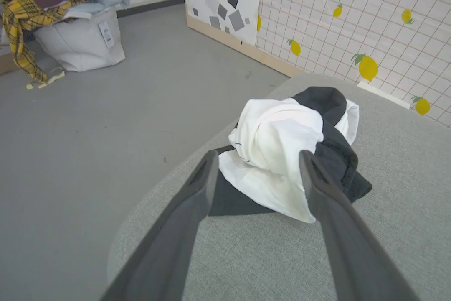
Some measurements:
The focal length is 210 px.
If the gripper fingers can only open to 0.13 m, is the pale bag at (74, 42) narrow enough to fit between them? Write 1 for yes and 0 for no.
0
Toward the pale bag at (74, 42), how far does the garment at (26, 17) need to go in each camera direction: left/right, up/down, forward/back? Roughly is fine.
Right: 0.07 m, then down: 0.03 m, then forward: 0.16 m.
